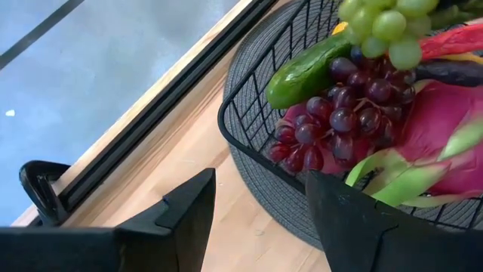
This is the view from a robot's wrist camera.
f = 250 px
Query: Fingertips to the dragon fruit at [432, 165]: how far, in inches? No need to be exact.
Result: 5
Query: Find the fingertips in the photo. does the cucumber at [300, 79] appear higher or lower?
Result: higher
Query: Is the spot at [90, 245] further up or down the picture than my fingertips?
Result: down
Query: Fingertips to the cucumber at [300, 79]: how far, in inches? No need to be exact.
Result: 5
